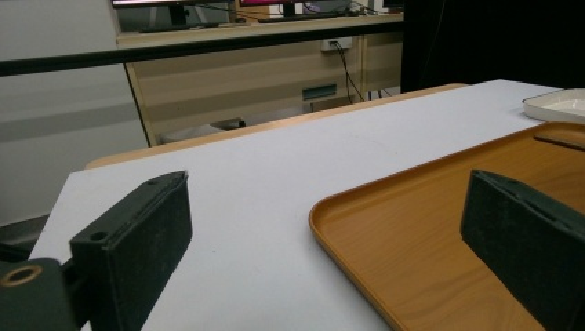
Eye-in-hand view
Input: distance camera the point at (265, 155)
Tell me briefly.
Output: That's 14.8 inches.
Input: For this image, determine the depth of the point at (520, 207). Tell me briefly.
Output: Roughly 2.9 inches.
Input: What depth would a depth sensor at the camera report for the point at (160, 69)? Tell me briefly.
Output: About 49.6 inches.
